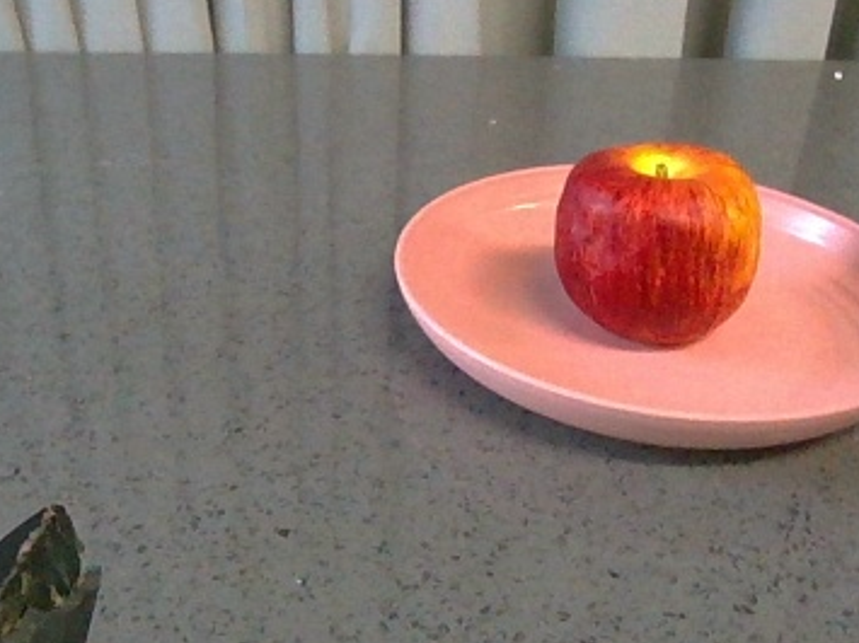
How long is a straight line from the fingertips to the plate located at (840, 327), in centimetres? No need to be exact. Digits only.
30
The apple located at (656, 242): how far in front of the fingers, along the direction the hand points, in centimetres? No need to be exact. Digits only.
21
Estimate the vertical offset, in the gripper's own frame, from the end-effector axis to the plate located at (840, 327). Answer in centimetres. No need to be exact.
11 down
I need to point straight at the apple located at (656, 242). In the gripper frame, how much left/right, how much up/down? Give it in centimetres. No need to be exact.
8 right; 7 down
